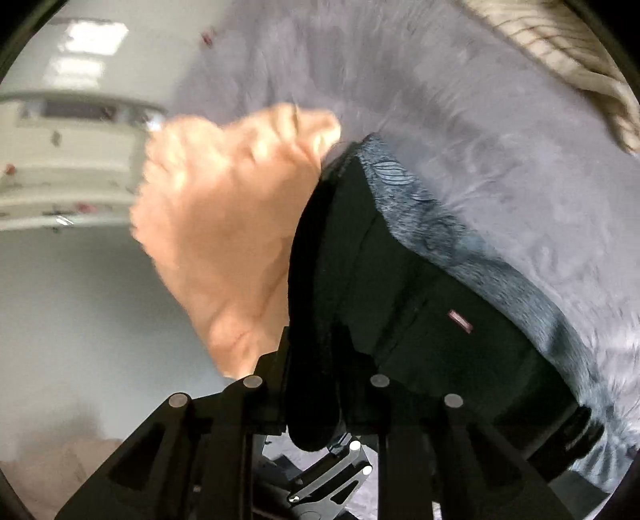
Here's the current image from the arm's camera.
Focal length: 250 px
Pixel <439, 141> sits seventeen centimetres from the camera.
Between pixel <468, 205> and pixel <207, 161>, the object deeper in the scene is pixel <207, 161>.
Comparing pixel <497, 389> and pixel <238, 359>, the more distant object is pixel <238, 359>.
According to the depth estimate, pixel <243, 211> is twenty-nine centimetres from the camera.
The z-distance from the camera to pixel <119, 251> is eighty-nine centimetres.
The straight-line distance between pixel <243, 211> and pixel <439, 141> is twenty-three centimetres.
